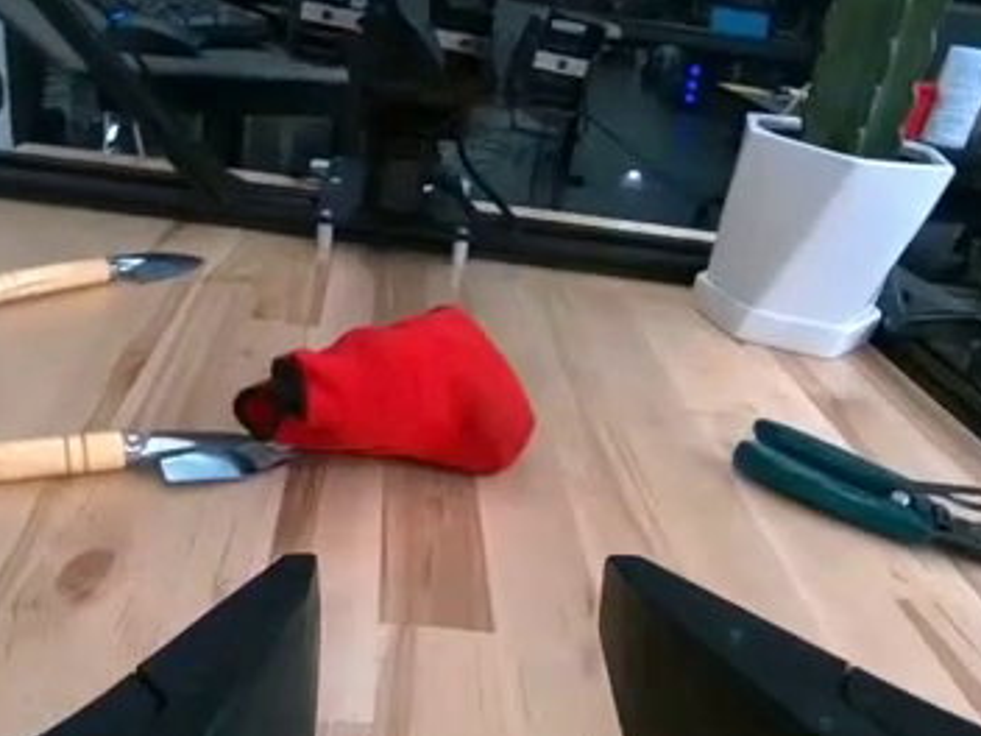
A gripper closing on the glove @ [413, 394] needs an opening of about 6.0 cm.
Based on the photo, the length of the glove @ [413, 394] is estimated at 12.2 cm.
Straight-line distance, the glove @ [413, 394] to the green-handled pruner @ [792, 461]: 20.2 cm.
